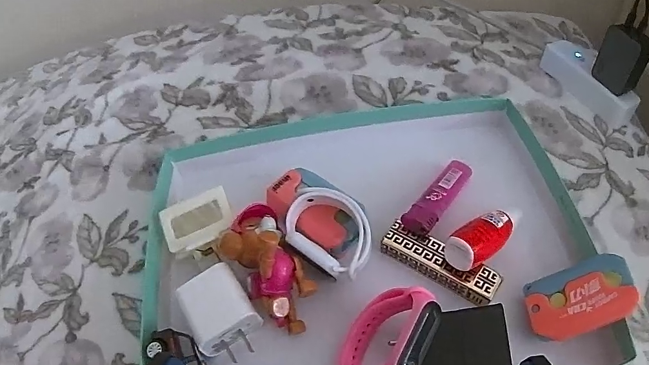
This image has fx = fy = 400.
Is the purple tube or is the red bottle the farther one from the camera? Return JSON.
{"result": "purple tube"}
In this image, which is closer: the patterned bar or the black block? Return JSON.
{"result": "black block"}
Give me the width of the red bottle, please. Give it in inches. Return JSON.
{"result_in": 1.0}
What distance is there between the red bottle at column 482, row 235 and the orange case at column 327, row 231 (inches)? Return JSON.
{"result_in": 3.8}
How far are the white charger plug at column 217, row 309 and the black adapter at column 608, row 70 from each other (inches)? Return JSON.
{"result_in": 15.7}
